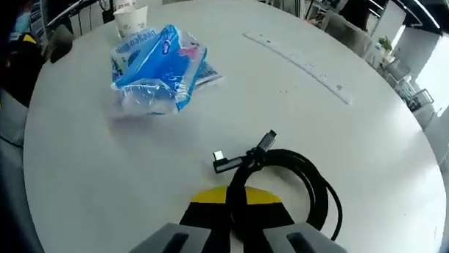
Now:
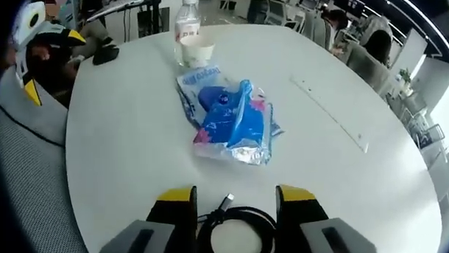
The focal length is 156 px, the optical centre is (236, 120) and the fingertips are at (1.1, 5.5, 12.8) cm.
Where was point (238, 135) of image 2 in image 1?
[138, 75]
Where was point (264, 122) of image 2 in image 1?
[189, 66]
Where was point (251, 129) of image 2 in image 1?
[169, 74]
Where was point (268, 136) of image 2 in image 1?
[191, 80]
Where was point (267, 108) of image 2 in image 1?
[199, 53]
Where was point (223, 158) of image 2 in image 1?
[136, 113]
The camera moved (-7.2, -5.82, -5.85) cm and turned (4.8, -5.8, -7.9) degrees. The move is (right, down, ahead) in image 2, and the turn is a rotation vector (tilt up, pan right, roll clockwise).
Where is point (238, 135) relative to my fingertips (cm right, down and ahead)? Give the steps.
In image 1: (138, 75)
Lens distortion: too large to triangulate
Estimated depth ~ 18.9 cm
Right of the camera = (x - centre x) * depth / focal length = (238 - 236) * 18.9 / 156 = 0.2 cm
Down from the camera = (y - centre y) * depth / focal length = (135 - 120) * 18.9 / 156 = 1.8 cm
Offset = (right, down, depth) - fingertips = (0.2, 1.8, 18.9) - (1.1, 5.5, 12.8) = (-0.9, -3.7, 6.1) cm
Is that point where the fingertips would close? no
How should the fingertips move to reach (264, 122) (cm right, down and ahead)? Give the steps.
In image 1: (189, 66)
Lens distortion: small
Corrected for the turn = (189, 66) rotated by (-4.8, 5.8, 7.9) degrees = (213, 77)
Shift in x = 213 - 264 = -51 px
Pixels from centre = 213 - 236 = -23 px
Depth = (focal length * move right - pixels from centre * move ahead) / shift = (156 * (-7.2) - (-23) * (-5.85)) / (-51) = (-1123.2 - 134.55) / (-51) = -1257.75 / (-51) = 24.7 cm
Right of the camera = (x - centre x) * depth / focal length = (264 - 236) * 24.7 / 156 = 4.4 cm
Down from the camera = (y - centre y) * depth / focal length = (122 - 120) * 24.7 / 156 = 0.3 cm
Offset = (right, down, depth) - fingertips = (4.4, 0.3, 24.7) - (1.1, 5.5, 12.8) = (3.3, -5.2, 11.9) cm
Is that point where the fingertips would close? no
